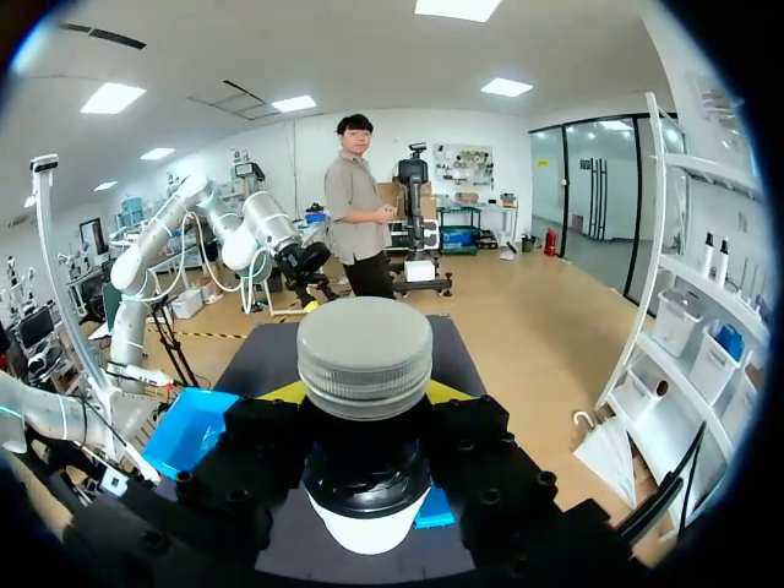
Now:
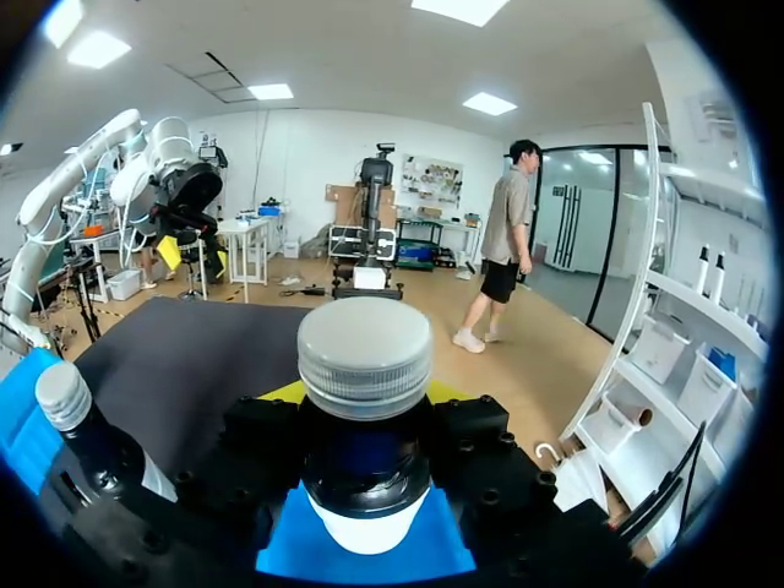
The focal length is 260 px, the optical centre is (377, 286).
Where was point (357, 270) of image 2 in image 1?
[407, 264]
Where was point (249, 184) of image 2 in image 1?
[289, 192]
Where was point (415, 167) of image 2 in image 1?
[446, 155]
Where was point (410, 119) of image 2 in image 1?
[434, 109]
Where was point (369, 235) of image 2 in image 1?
[415, 232]
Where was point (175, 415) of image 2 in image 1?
hidden
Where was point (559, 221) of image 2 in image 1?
[589, 194]
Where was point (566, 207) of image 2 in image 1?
[594, 180]
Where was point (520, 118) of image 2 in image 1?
[538, 96]
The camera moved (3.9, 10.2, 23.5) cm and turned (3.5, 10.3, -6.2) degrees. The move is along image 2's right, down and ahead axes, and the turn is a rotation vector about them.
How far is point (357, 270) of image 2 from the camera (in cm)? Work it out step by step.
In image 1: (407, 264)
Lens distortion: small
Without the rotation = (407, 264) rotated by (-3.5, -10.3, 6.2) degrees = (361, 281)
Parallax in y = 281 - 270 = 11 px
Pixels from centre = 281 - 286 = -5 px
Depth = (focal length * move down - pixels from centre * move ahead) / parallax = (260 * 10.2 - (-5) * 23.5) / 11 = (2652 - (-117.5)) / 11 = 2769.5 / 11 = 251.8 cm
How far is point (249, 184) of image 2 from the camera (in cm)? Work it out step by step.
In image 1: (289, 192)
Lens distortion: too large to triangulate
Estimated depth ~ 371.9 cm
